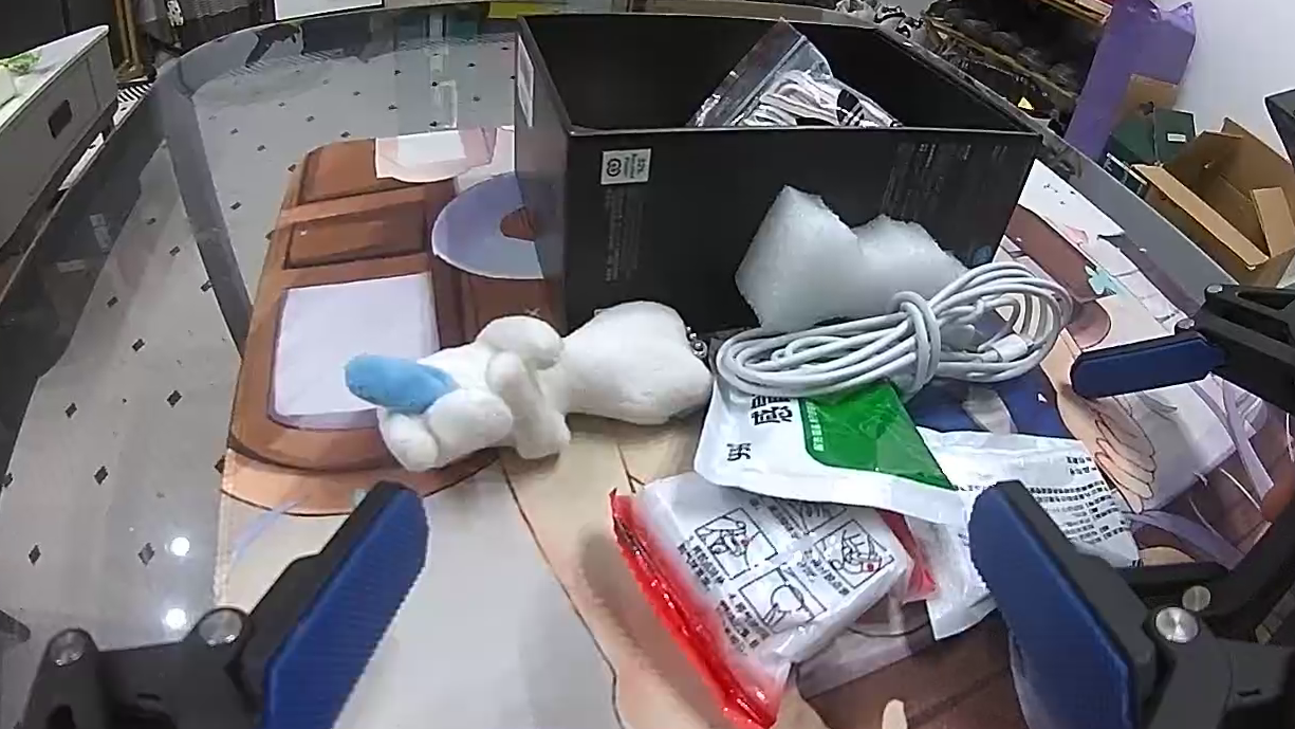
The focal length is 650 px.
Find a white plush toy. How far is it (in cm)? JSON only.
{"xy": [506, 388], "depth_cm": 14.7}
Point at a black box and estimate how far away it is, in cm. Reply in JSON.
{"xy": [648, 207], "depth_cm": 17.7}
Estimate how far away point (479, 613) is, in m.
0.131
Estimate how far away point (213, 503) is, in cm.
54.5
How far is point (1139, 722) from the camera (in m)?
0.049
